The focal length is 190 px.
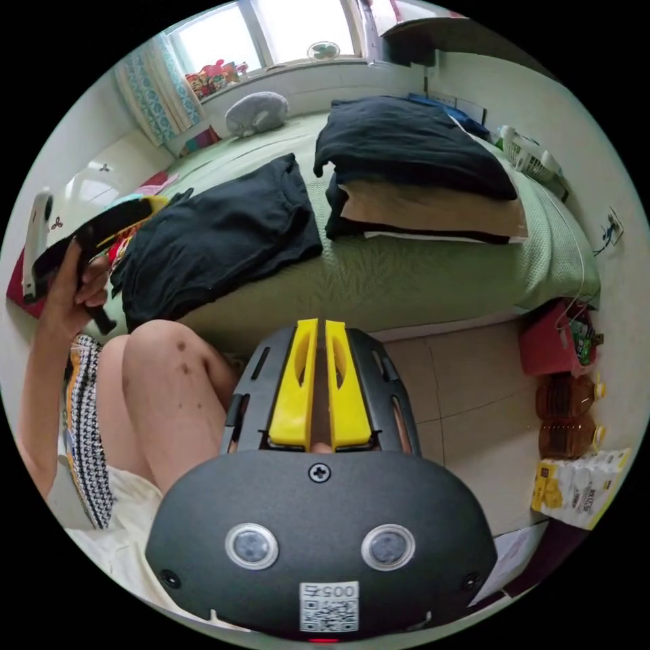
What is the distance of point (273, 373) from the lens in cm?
8.0

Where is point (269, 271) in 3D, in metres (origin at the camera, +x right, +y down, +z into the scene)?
(-0.079, -0.079, 0.248)

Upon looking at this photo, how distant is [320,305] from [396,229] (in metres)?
0.14

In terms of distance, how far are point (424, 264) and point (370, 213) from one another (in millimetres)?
100

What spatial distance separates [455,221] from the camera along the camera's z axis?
0.567ft

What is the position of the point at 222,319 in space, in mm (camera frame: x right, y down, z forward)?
(-176, -15, 289)

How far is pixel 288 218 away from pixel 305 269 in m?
0.10

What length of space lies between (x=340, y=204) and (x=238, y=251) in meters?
0.17

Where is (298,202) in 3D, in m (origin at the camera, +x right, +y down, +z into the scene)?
(-0.046, -0.204, 0.267)

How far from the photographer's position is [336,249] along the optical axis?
232mm

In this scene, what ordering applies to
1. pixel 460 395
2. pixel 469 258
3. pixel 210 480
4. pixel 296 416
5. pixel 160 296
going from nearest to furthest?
pixel 210 480 < pixel 296 416 < pixel 469 258 < pixel 160 296 < pixel 460 395

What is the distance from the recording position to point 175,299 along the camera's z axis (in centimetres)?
27.1

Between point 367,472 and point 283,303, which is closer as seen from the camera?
point 367,472

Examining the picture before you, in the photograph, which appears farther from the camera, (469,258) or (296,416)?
(469,258)

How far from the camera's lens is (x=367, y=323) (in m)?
0.28

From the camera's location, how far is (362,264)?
0.749 feet

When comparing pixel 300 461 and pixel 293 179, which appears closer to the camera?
pixel 300 461

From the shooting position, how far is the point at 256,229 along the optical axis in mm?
263

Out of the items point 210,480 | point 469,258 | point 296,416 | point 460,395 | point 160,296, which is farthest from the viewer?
point 460,395

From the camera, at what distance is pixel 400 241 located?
218 millimetres

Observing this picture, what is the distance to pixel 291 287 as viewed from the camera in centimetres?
25.1

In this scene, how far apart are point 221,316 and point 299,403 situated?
0.906 ft

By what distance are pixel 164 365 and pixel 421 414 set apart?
66.3cm
